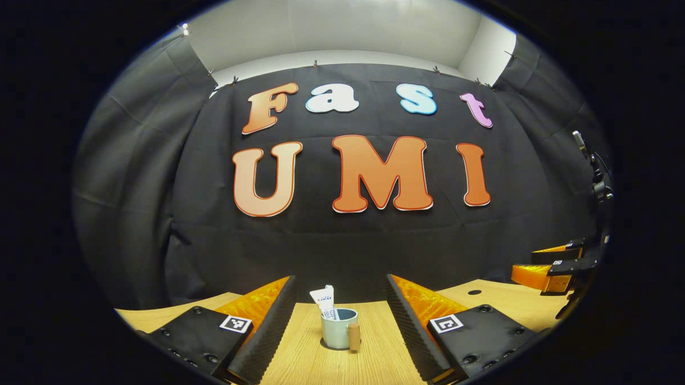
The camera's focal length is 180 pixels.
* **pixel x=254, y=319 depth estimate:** 6 cm
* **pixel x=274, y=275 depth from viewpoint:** 60 cm
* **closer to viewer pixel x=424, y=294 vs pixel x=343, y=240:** pixel x=424, y=294
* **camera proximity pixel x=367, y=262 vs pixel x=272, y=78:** pixel x=367, y=262
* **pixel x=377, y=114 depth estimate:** 76 cm
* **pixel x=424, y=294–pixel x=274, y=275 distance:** 66 cm
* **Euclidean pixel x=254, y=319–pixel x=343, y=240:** 58 cm
